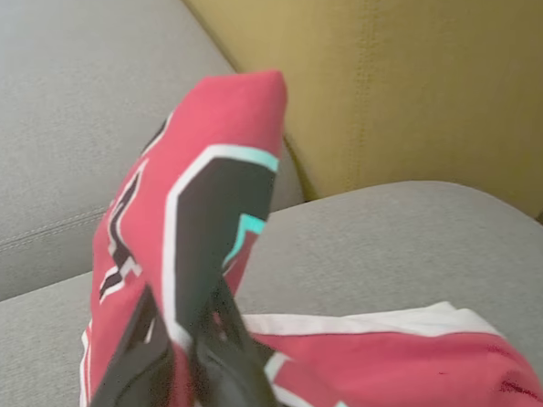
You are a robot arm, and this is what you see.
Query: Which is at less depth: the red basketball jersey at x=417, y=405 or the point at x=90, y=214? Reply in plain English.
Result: Of the point at x=90, y=214 and the red basketball jersey at x=417, y=405, the one nearer the lens is the red basketball jersey at x=417, y=405.
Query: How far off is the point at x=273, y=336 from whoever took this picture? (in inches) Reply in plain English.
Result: The point at x=273, y=336 sits 8.5 inches from the camera.
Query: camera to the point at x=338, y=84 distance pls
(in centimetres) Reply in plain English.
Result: Seen from the camera, the point at x=338, y=84 lies at a depth of 43.5 centimetres.
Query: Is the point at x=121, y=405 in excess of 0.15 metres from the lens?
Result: no
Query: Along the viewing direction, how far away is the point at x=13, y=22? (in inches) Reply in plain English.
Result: In camera coordinates, the point at x=13, y=22 has a depth of 28.7 inches.
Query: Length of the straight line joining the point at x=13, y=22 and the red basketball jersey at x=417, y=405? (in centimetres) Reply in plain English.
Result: Measured point to point, the point at x=13, y=22 and the red basketball jersey at x=417, y=405 are 83.2 centimetres apart.
